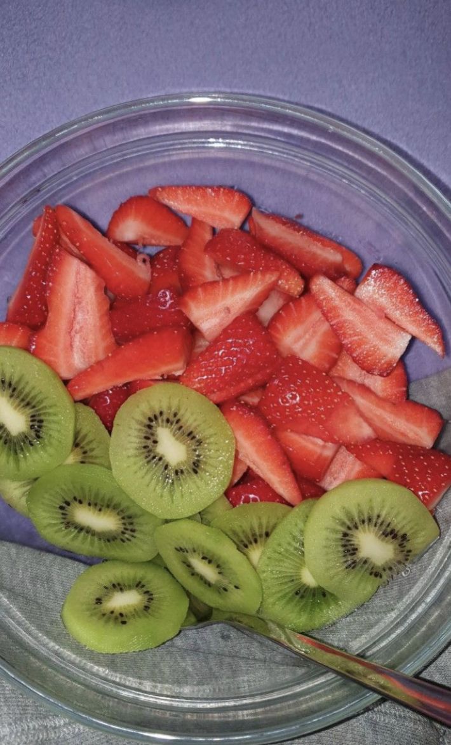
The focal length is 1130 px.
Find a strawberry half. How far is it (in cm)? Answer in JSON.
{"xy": [74, 318], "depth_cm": 39.8}
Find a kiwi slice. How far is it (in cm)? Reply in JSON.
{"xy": [364, 535], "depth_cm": 38.2}
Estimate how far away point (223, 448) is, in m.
0.387
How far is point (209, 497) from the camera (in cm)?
38.7
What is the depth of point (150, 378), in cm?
39.4
